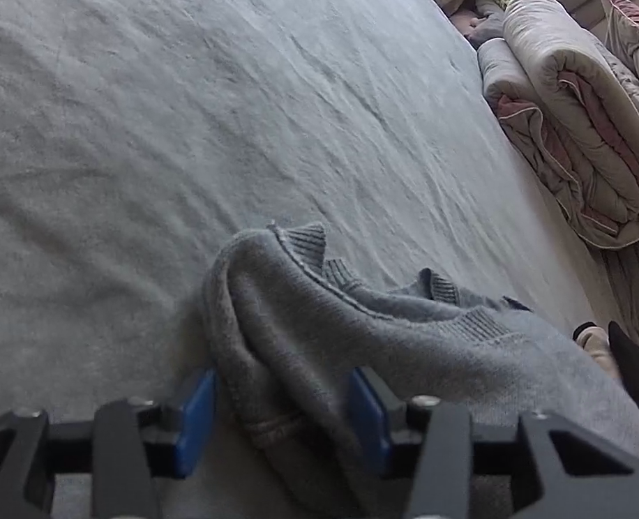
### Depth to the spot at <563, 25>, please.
97.9 centimeters

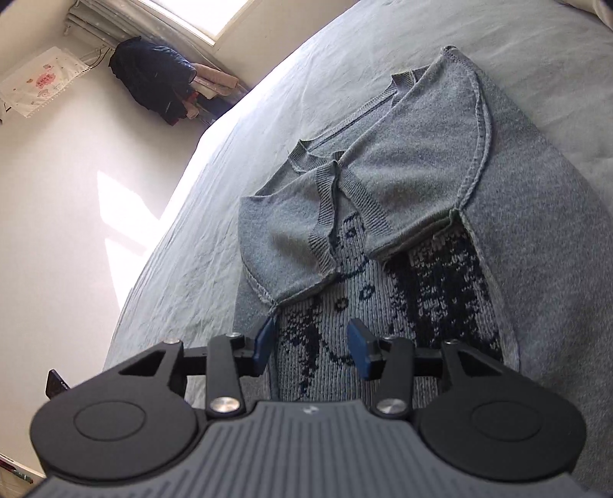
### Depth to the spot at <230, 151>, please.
75.1 centimeters

